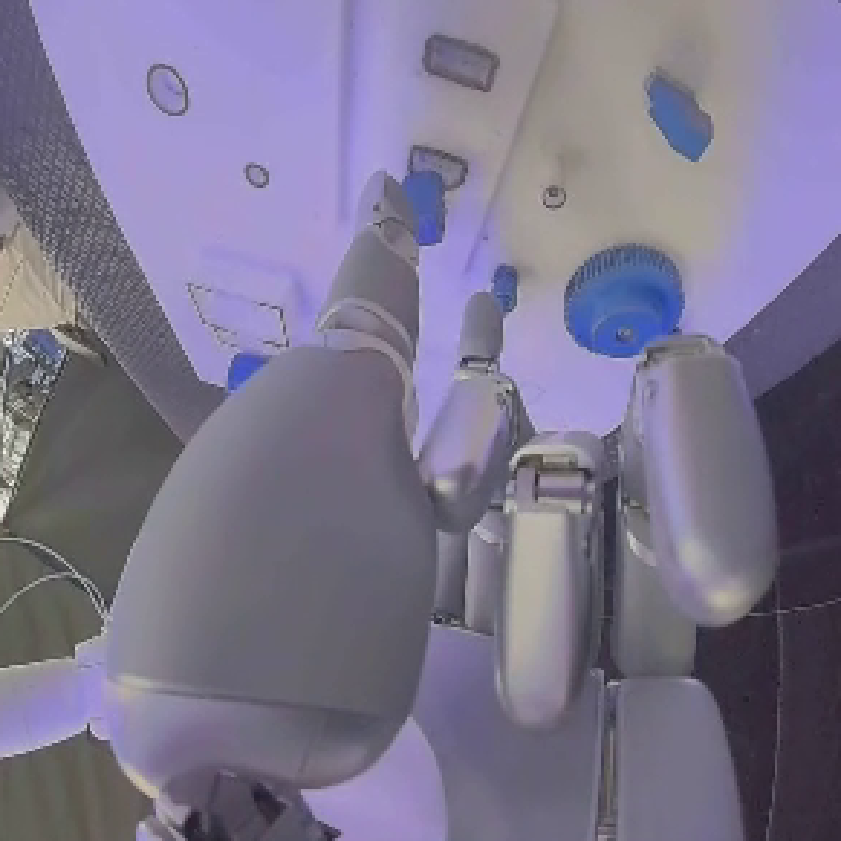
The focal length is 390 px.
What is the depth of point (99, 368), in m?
1.062
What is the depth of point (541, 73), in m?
0.110
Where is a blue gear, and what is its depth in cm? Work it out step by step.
Pixel: (622, 299)
Endpoints: (624, 247), (624, 356)
Size in the image = 356 - 247 = 109 px
True size ≈ 4.6 cm
Depth = focal length * true size / size in the image = 390 * 4.6 / 109 = 16.5 cm
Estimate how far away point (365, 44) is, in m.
0.118
